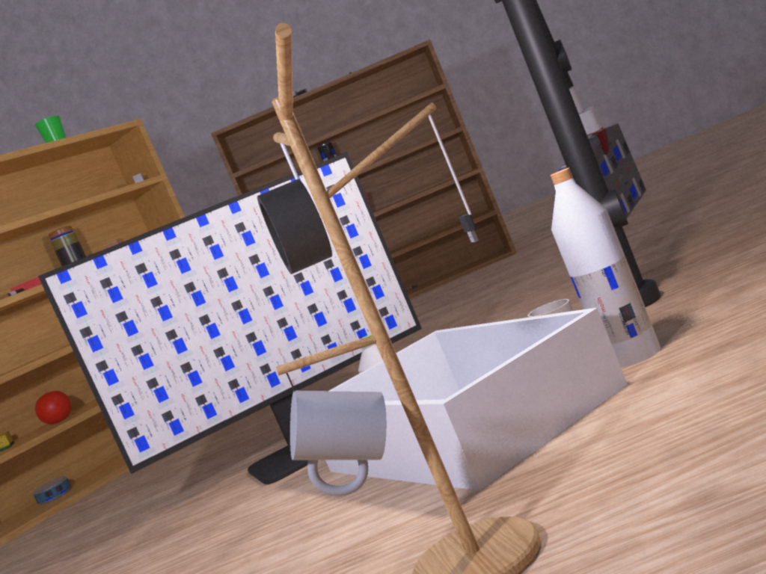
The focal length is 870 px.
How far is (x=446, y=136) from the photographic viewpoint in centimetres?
299.6

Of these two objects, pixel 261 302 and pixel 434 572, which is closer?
pixel 434 572

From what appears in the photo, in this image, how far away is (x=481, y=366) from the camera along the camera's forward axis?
4.848 ft

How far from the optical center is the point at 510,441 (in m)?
1.116

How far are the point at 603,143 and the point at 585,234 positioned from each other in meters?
0.727

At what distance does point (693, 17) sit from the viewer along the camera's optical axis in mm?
4738

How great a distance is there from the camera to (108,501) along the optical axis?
189.3cm

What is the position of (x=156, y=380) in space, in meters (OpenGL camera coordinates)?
(-0.394, -0.163, -1.506)

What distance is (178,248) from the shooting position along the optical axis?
5.018 feet

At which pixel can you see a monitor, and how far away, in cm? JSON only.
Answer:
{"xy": [219, 321], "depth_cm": 154.9}

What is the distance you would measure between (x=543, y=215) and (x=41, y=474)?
247.7 centimetres

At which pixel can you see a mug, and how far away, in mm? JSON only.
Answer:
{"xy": [337, 432], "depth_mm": 825}

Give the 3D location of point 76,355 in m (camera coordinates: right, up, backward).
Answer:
(-0.517, -0.116, -1.461)

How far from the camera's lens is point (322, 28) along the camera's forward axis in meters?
4.695

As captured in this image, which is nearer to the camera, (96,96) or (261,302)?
(261,302)

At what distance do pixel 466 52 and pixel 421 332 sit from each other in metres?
2.808

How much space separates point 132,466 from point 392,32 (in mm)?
3671

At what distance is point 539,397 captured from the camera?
3.773 feet

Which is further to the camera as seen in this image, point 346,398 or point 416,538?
point 416,538
